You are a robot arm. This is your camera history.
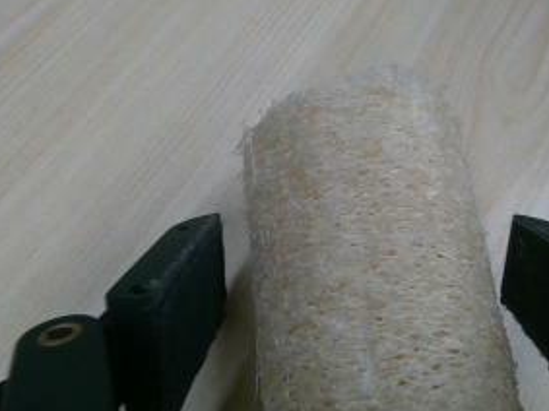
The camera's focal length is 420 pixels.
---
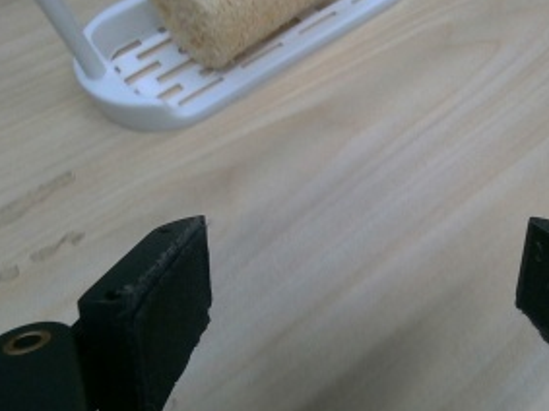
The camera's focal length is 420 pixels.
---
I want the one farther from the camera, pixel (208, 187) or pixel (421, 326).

Pixel (208, 187).

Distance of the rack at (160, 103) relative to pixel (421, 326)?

~12.3 cm.

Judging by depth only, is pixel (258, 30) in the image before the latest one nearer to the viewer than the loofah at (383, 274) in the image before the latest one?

No.

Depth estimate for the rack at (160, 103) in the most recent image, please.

~16.5 cm.

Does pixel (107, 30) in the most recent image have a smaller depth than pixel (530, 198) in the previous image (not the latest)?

No.

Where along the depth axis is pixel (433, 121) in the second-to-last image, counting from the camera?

~7.7 cm.

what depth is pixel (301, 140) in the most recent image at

~16.7 cm.

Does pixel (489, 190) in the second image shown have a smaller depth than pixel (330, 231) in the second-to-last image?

No.

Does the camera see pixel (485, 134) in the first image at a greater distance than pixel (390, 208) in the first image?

Yes.

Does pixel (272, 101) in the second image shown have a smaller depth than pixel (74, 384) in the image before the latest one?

No.

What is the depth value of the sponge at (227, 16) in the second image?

~16.2 cm.

